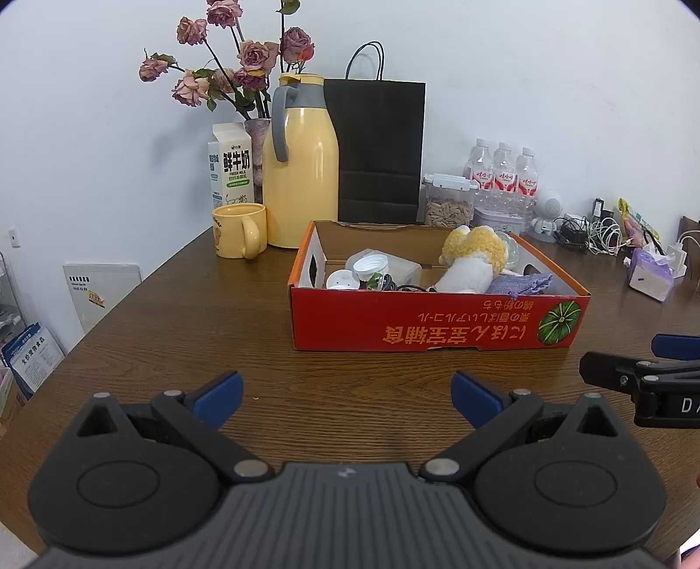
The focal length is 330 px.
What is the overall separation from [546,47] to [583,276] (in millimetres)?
605

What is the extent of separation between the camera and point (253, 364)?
299 mm

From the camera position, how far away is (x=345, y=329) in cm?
30.5

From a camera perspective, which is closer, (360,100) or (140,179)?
(360,100)

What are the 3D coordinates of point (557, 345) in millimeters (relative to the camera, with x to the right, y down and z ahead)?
(246, 61, 324)

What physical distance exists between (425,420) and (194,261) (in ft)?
1.483

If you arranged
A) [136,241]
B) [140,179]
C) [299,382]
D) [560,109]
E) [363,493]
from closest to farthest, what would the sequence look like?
[363,493] → [299,382] → [560,109] → [140,179] → [136,241]

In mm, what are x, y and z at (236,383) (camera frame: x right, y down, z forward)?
(-48, 39, 131)

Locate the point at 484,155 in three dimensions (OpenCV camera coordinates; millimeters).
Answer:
(325, -326, 678)

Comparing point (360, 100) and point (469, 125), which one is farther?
point (469, 125)

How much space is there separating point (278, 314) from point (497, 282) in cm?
26.0

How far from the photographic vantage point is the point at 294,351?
319 mm

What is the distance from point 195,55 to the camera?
2.000 feet

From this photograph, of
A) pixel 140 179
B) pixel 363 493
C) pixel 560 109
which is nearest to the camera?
pixel 363 493

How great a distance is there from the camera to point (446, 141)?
2.308 ft

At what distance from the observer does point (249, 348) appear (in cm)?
32.2

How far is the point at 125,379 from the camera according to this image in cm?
26.1

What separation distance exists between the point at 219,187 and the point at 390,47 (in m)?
0.509

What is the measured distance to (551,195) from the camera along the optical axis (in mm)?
686

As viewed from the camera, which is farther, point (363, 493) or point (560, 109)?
point (560, 109)

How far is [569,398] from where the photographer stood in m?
0.254

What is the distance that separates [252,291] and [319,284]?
0.094 metres

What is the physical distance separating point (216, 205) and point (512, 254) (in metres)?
0.576
